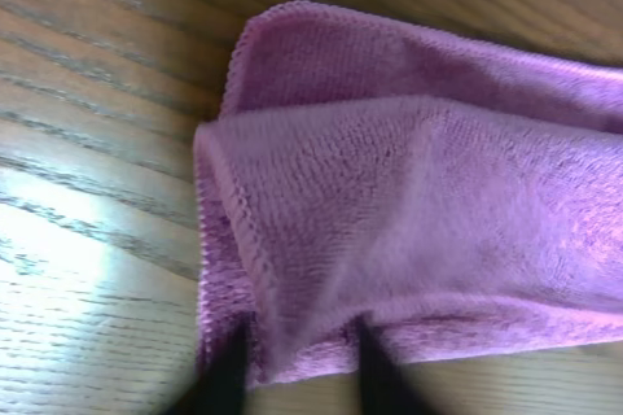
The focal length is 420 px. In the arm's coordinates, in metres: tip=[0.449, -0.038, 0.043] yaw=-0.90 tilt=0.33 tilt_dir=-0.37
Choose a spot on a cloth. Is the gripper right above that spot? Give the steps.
Cloth: at (453, 182)
Where the gripper would land: (288, 313)
Offset right in the picture ≈ 0.068 m
Offset up in the picture ≈ 0.017 m
Picture right, in the arm's axes = (cos(yaw), sin(yaw)) = (cos(-0.90), sin(-0.90)) = (0.622, -0.783)
Picture up, in the arm's axes = (-sin(yaw), cos(yaw)) = (0.783, 0.622)
Move = offset right × picture right + offset up × picture up = 0.068 × (0.622, -0.783) + 0.017 × (0.783, 0.622) = (0.056, -0.043) m
New position = tip + move = (0.449, -0.038) + (0.056, -0.043) = (0.505, -0.081) m
Distance to move = √(0.056² + (-0.043)²) = 0.071 m
Lined up (within 0.02 m)? 0.071 ≥ 0.02, so no
